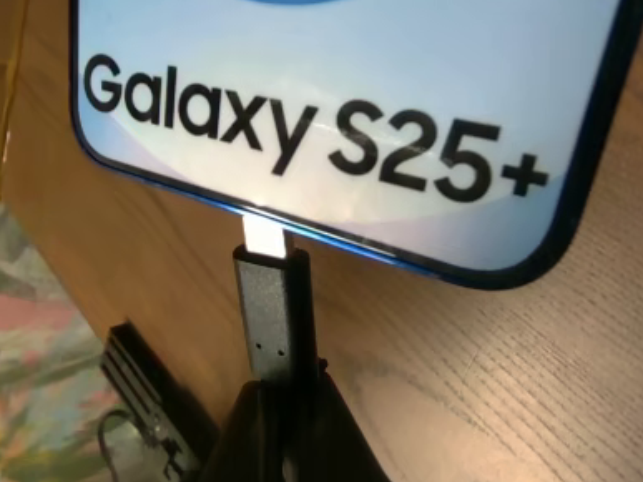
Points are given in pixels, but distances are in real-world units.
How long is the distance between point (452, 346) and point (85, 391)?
43.33 inches

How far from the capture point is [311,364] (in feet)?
0.30

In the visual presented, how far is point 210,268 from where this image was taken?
46.4 centimetres

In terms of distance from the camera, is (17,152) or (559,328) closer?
(559,328)

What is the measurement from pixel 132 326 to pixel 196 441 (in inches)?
5.74

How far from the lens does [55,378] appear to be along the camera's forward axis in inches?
43.25

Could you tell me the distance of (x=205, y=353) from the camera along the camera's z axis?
0.48 m

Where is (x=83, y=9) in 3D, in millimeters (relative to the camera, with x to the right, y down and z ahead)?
(-35, -34, 75)

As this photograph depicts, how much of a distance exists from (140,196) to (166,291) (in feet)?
0.32

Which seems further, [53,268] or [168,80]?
[53,268]

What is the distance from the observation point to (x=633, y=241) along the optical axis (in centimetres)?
26.9

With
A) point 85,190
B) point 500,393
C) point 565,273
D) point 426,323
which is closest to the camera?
point 565,273

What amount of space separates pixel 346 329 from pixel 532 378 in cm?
12.3

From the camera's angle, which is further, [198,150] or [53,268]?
[53,268]

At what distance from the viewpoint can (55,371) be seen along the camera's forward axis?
1088 mm

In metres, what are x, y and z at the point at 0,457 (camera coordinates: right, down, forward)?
(-0.695, 0.471, 1.116)

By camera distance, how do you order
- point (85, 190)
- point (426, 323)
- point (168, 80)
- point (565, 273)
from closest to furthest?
point (168, 80), point (565, 273), point (426, 323), point (85, 190)

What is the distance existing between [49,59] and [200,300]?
1.188 feet

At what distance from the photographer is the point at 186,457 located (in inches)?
18.62

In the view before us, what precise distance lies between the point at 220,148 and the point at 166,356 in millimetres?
486

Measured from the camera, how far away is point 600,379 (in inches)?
11.26

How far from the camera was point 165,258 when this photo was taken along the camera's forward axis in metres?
0.50

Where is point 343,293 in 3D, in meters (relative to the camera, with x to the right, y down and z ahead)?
(0.014, 0.036, 0.379)
